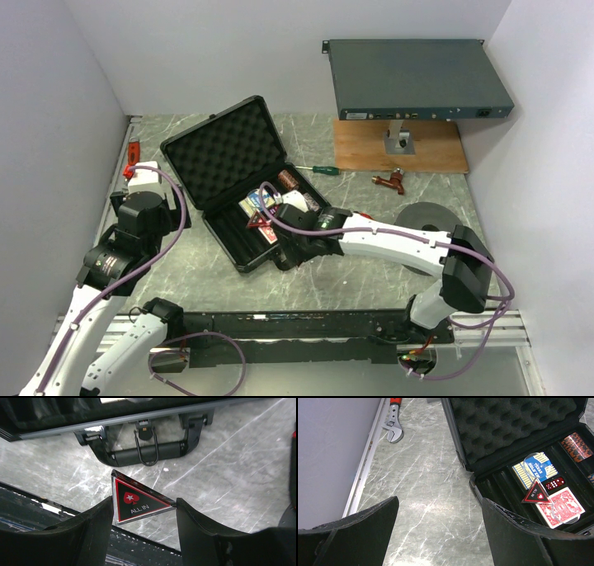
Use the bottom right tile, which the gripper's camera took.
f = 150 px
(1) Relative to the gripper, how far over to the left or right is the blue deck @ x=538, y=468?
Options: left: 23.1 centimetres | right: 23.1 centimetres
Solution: right: 23.1 centimetres
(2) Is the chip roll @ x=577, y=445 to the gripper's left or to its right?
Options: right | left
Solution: right
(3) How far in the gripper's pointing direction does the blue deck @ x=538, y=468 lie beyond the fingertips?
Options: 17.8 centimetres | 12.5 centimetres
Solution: 17.8 centimetres
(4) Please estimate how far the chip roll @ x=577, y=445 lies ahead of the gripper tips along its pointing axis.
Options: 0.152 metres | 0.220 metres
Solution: 0.220 metres
